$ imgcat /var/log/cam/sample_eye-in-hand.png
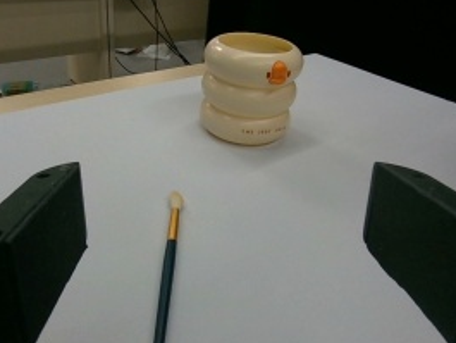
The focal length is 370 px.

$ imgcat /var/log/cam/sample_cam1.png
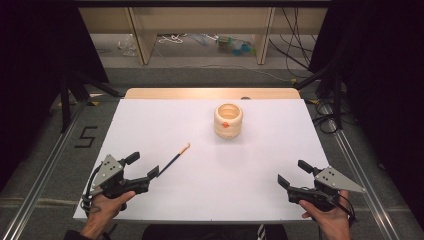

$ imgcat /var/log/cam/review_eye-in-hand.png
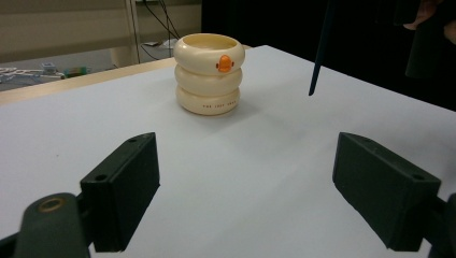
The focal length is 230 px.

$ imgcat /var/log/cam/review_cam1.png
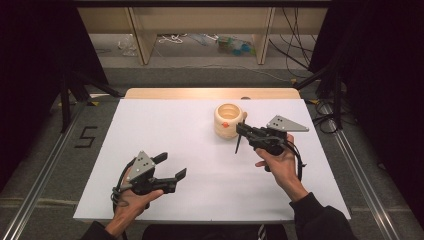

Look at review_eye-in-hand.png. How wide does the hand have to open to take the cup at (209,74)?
98 mm.
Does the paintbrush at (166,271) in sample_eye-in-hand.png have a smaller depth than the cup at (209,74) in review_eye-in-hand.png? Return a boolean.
True
